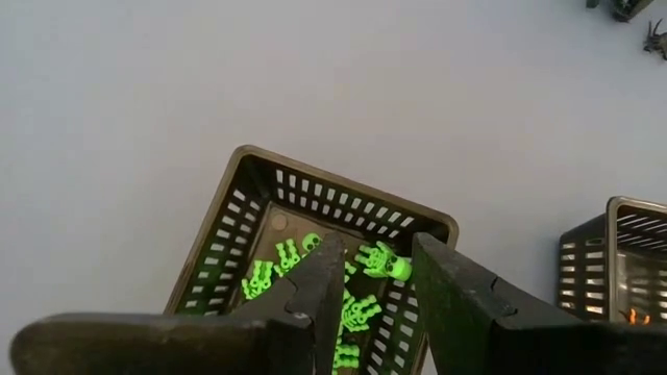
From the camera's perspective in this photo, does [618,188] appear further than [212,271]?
Yes

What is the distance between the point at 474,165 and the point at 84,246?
243 millimetres

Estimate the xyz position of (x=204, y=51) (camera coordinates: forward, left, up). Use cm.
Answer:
(22.3, 8.8, 9.3)

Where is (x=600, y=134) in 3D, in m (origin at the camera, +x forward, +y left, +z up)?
(0.234, -0.186, 0.039)

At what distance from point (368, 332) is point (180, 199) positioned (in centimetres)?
13.4

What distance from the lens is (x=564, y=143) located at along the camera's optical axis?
0.23 metres

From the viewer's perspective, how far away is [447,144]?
0.22m

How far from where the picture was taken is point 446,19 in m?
0.24

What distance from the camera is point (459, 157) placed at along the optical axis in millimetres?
222

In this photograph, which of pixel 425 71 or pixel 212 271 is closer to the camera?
pixel 212 271

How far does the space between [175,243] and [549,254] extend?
0.23 meters

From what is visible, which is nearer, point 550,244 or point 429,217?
point 429,217

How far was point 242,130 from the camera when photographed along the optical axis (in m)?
0.21

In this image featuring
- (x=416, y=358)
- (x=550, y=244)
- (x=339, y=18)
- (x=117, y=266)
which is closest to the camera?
(x=416, y=358)

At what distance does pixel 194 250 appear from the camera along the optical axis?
14.6cm

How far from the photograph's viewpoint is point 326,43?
0.761ft

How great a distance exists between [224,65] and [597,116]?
0.26 metres

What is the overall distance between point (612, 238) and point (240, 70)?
23.1 centimetres

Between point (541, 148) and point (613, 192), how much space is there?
0.06 m

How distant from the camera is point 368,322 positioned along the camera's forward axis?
0.19 metres

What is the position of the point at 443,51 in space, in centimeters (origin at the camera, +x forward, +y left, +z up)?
(23.8, -7.6, 9.9)

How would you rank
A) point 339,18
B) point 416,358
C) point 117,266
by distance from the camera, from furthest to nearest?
point 339,18, point 117,266, point 416,358

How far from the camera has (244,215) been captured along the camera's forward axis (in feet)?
0.58
